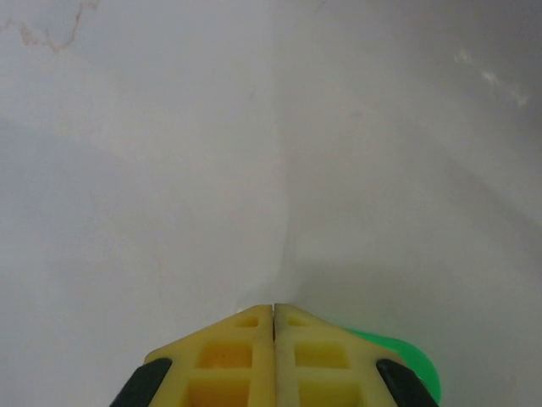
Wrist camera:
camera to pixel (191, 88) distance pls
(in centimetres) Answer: around 12.6 centimetres
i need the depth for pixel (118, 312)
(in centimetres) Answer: around 12.4 centimetres
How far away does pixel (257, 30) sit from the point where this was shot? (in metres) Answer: around 0.119 metres
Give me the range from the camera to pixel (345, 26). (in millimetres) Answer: around 108 millimetres
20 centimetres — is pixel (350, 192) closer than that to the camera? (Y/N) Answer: Y
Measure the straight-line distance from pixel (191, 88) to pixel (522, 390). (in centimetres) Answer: around 13.5 centimetres
